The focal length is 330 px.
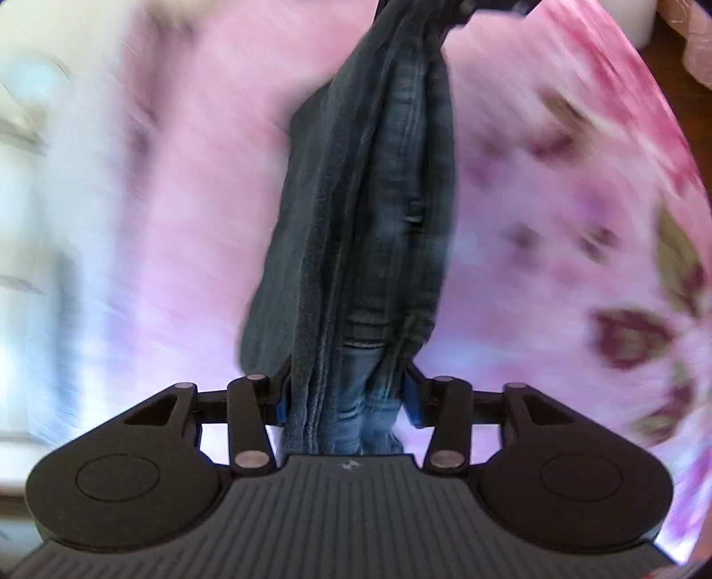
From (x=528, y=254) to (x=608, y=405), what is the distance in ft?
0.32

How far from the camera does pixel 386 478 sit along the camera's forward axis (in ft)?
0.18

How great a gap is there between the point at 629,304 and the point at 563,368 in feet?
0.17

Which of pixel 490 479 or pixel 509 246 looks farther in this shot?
pixel 509 246

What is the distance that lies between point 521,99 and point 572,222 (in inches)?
3.47

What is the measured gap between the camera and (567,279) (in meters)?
0.15

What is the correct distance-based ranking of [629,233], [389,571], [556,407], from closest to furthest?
[389,571]
[556,407]
[629,233]

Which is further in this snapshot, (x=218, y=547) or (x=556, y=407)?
(x=556, y=407)

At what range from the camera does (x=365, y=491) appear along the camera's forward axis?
0.05m

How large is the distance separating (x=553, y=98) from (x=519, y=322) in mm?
146

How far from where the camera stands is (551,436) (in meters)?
0.06

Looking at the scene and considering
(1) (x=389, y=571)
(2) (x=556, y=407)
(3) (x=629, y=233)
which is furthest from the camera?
(3) (x=629, y=233)

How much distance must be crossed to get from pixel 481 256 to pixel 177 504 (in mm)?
178

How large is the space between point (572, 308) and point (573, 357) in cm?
2.7

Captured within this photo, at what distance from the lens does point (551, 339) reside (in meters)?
0.15

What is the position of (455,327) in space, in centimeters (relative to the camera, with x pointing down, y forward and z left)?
(1.8, 17.9, -5.7)

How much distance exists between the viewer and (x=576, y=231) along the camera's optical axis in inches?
5.85

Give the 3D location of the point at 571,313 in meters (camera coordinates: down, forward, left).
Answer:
(0.010, 0.148, -0.116)

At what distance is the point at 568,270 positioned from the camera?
0.15m

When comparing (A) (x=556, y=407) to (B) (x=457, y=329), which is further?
(B) (x=457, y=329)

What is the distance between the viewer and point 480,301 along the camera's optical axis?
0.17 metres

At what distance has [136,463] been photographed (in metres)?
0.05

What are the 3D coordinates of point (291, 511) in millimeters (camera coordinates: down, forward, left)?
(36, 46, 11)
